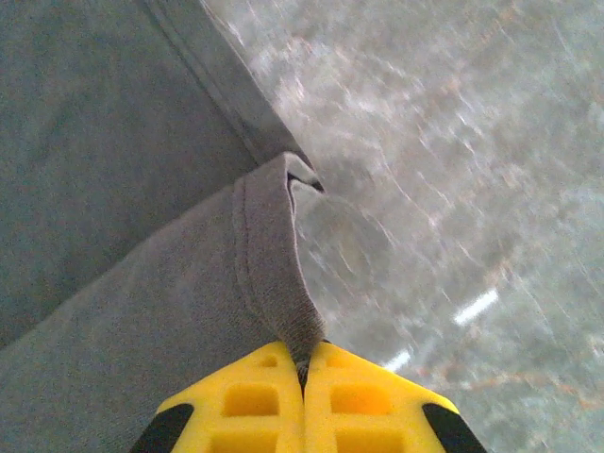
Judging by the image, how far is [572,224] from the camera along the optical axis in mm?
172

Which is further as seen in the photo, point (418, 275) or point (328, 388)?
point (418, 275)

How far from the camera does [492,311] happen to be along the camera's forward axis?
0.588 ft

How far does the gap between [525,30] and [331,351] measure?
0.17 m

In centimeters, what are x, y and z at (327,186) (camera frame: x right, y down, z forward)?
(1.0, -1.8, 17.8)

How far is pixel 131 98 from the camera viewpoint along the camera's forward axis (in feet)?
0.59

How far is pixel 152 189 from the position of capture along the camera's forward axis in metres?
0.18

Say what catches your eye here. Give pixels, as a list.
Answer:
- stitched hem (269, 255)

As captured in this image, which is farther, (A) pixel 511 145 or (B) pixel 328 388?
(A) pixel 511 145

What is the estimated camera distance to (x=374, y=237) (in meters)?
0.18

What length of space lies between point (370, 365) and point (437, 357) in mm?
124

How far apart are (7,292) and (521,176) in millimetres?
246

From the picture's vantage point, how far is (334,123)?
174 millimetres

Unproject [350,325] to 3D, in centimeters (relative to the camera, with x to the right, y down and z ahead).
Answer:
(2.2, 5.1, 18.5)

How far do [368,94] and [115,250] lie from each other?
0.444ft

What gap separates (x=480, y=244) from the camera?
0.18 metres

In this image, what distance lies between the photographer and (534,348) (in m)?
0.18

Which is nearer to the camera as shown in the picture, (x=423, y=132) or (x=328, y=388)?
(x=328, y=388)
